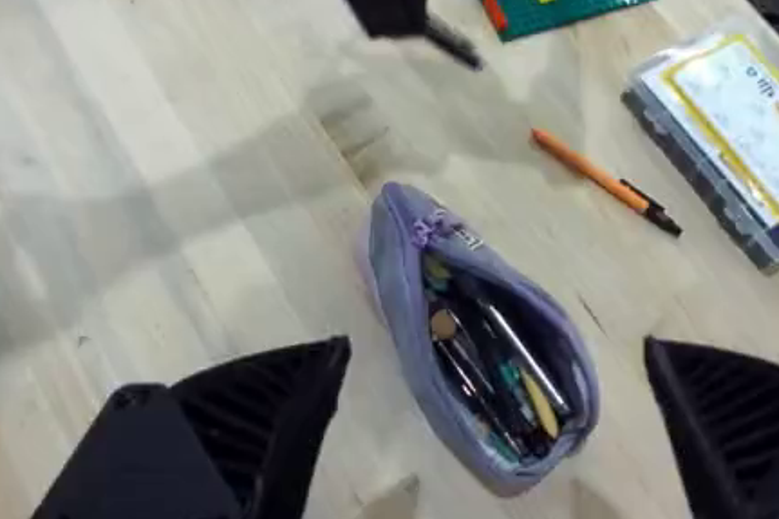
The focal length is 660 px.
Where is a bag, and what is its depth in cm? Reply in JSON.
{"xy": [416, 232], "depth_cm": 39.9}
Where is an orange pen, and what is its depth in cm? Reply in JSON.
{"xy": [617, 187], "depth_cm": 52.7}
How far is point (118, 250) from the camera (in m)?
0.476
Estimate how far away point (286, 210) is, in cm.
50.0
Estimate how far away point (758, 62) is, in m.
0.551
